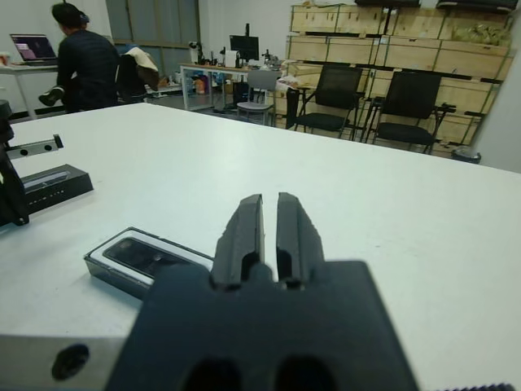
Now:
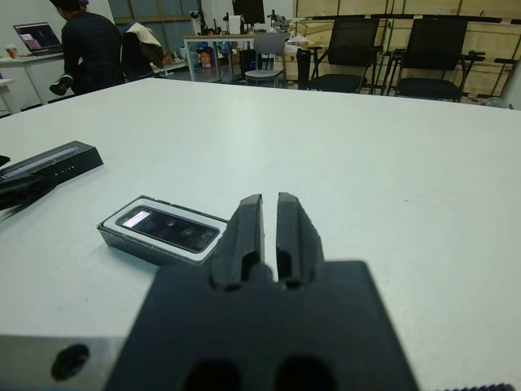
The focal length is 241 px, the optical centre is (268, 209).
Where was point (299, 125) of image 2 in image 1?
[286, 164]
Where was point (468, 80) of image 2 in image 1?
[440, 128]
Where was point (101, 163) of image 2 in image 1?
[91, 188]
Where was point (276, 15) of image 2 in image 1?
[270, 54]
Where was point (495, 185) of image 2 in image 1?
[456, 236]
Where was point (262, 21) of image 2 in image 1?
[256, 58]
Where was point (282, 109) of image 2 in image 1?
[270, 147]
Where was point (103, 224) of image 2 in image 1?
[90, 255]
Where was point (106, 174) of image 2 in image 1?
[96, 201]
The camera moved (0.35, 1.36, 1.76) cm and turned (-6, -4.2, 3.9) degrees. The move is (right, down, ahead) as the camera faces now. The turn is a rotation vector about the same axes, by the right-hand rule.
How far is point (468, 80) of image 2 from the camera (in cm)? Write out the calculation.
Same point in image 1: (440, 128)
Lens distortion: small
Corrected for the turn = (440, 128) rotated by (6, 4.2, -3.9) degrees = (470, 79)
Disparity in x = 470 - 468 = 2 px, too small to triangulate
Depth ~ 244.6 cm
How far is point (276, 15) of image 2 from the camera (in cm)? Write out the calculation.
Same point in image 1: (270, 54)
Lens distortion: small
Corrected for the turn = (270, 54) rotated by (6, 4.2, -3.9) degrees = (276, 15)
Disparity in x = 276 - 276 = 0 px, too small to triangulate
Depth ~ 369.7 cm
